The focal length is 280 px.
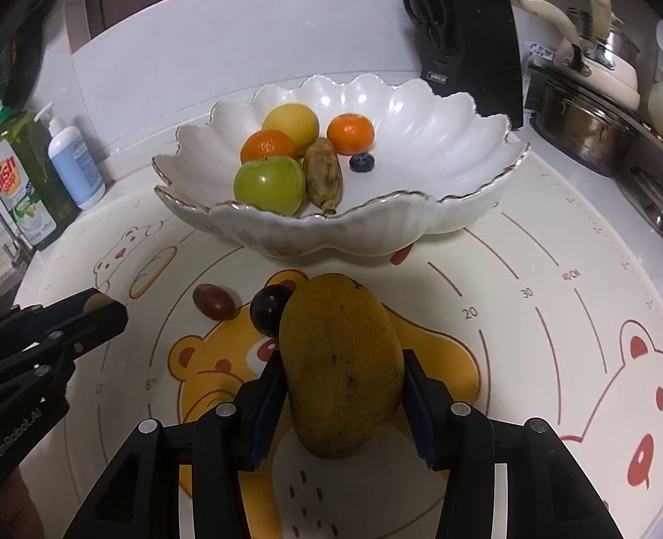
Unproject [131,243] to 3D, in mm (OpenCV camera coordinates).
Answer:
(-194, -27, 216)

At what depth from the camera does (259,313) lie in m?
0.133

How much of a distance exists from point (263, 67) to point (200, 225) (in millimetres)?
306

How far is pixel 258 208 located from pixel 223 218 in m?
0.022

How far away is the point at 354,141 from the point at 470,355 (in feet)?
0.653

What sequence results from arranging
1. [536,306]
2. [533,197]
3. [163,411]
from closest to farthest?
[163,411], [536,306], [533,197]

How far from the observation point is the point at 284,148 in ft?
0.652

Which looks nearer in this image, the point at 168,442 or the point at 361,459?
the point at 168,442

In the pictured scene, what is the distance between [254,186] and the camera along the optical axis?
0.164 metres

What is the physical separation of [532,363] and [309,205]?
17.7cm

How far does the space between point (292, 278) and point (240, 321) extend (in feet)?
0.136

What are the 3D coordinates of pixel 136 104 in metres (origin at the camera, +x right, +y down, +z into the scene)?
(-0.287, -0.245, 0.274)

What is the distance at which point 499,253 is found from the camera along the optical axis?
0.562 ft

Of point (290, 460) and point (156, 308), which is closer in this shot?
point (290, 460)

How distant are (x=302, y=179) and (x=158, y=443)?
16.0 centimetres

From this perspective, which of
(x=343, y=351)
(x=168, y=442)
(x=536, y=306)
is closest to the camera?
(x=168, y=442)

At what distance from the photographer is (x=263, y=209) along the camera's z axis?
0.102m

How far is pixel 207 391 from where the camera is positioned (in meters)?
0.126

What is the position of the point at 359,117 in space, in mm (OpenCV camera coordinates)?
(25, -144, 231)

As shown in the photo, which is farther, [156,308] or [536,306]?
[156,308]

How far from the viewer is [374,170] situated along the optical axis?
0.235 metres

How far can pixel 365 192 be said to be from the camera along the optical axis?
0.213 m

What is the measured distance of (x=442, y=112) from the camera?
0.771 ft
